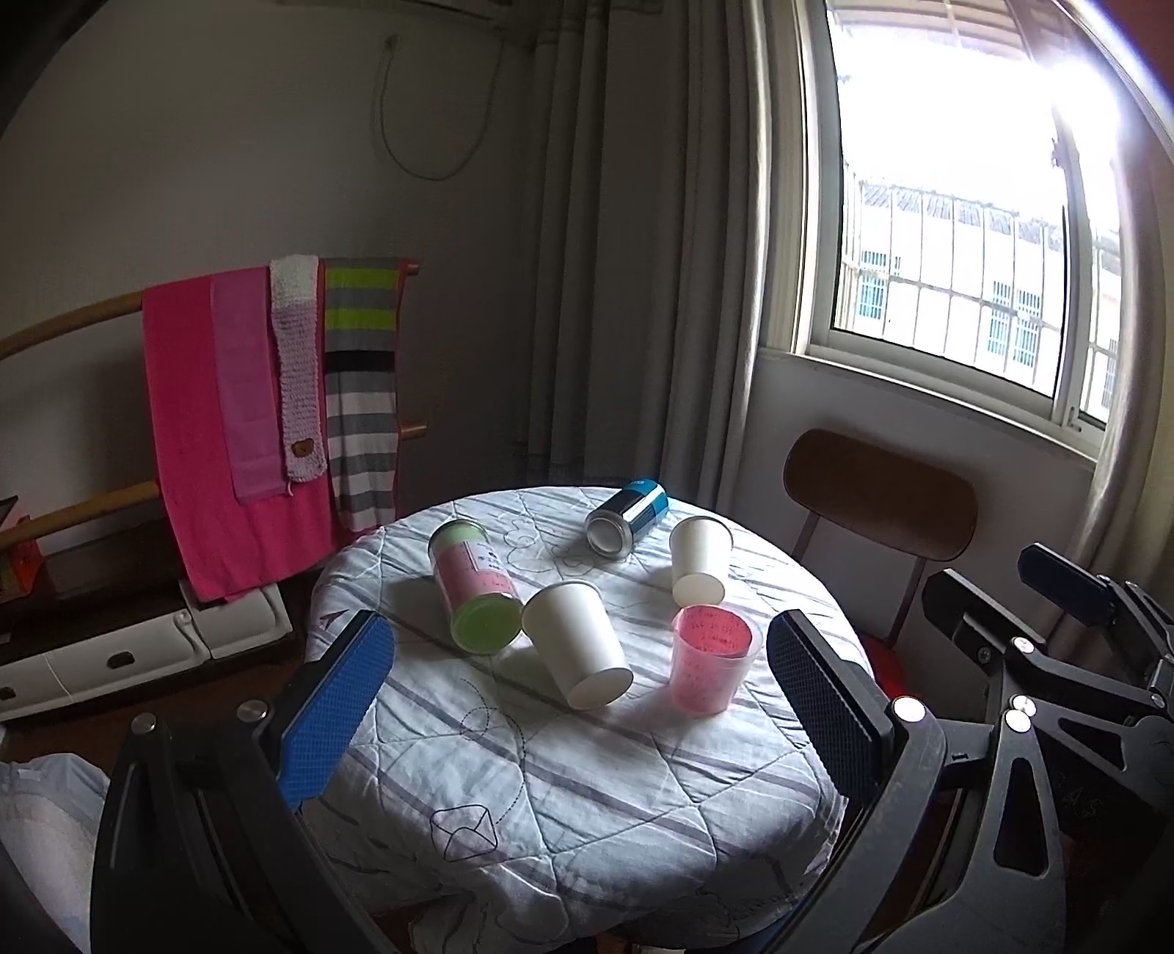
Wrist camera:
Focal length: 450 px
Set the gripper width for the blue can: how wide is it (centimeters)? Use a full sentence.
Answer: The physical width of the blue can comes out to 5.8 cm.
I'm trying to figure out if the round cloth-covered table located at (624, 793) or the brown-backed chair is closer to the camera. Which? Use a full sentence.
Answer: In the comparison between the round cloth-covered table and the brown-backed chair, the closer to the camera is the round cloth-covered table.
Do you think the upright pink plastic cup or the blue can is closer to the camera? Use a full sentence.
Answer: Looking at the upright pink plastic cup and the blue can, the camera sits closer to the upright pink plastic cup.
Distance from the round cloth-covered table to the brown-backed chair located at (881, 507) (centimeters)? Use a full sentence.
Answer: The estimated distance from the round cloth-covered table to the brown-backed chair is 79.4 cm.
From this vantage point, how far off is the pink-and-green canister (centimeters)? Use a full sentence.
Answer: The depth of the pink-and-green canister is 34.5 cm.
